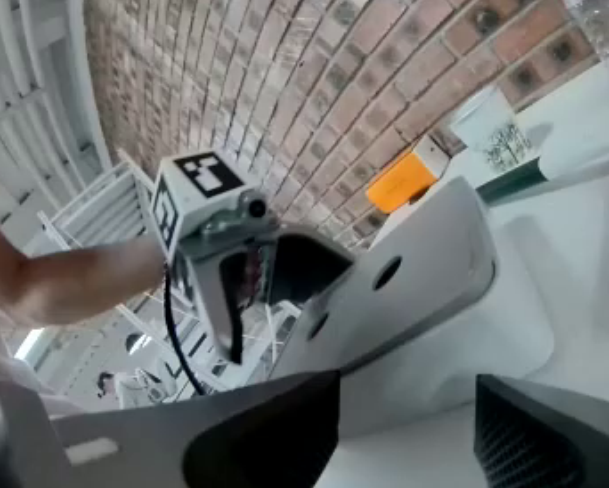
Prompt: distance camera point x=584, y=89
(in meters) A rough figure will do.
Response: I'd say 0.19 m.

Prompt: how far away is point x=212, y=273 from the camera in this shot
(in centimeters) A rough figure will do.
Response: It's about 20 cm away.

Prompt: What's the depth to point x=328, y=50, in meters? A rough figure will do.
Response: Looks like 0.49 m.

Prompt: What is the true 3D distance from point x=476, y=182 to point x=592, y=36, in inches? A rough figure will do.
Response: I'd say 8 in.

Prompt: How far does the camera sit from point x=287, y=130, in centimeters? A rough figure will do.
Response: Approximately 72 cm.

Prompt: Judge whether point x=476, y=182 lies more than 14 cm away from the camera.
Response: yes

